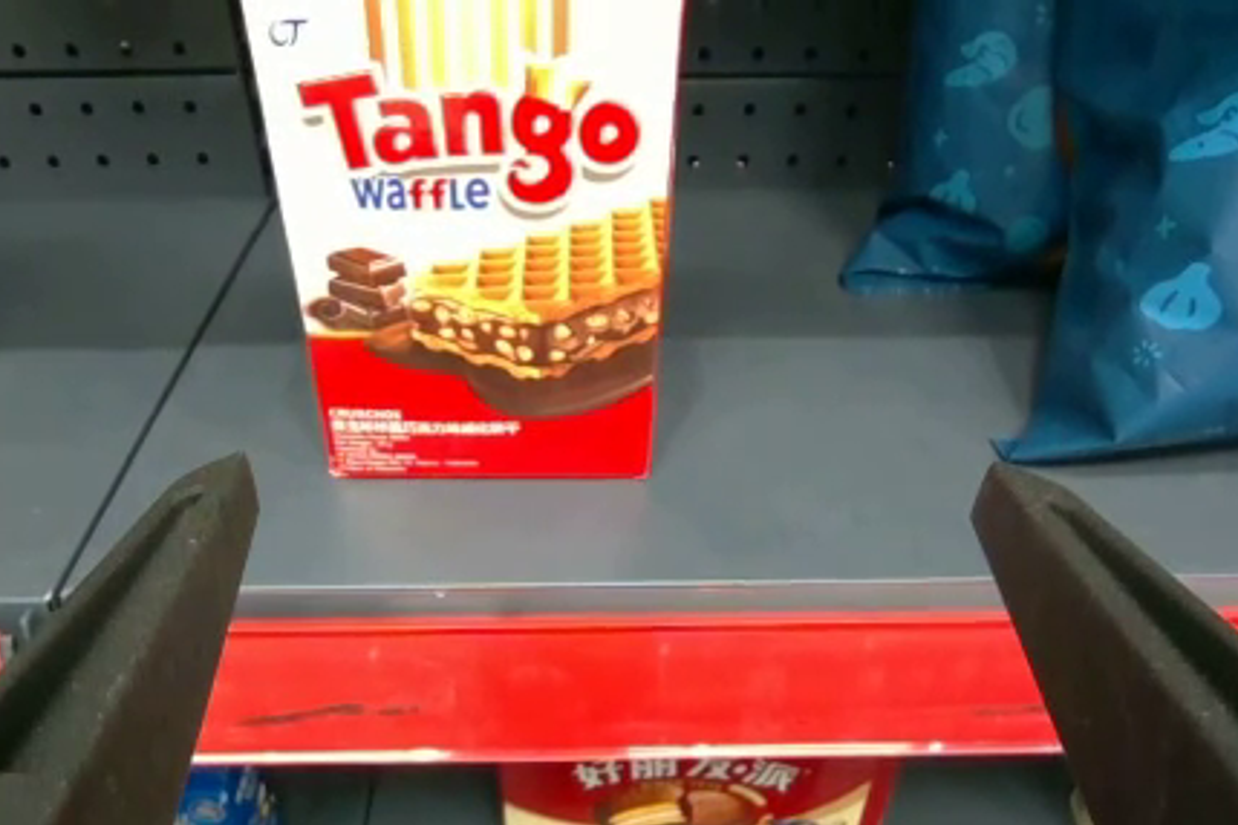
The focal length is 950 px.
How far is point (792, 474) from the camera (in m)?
0.31
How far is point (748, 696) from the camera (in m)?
0.27
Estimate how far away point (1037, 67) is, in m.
0.35
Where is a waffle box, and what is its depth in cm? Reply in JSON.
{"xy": [474, 235], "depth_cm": 26.0}
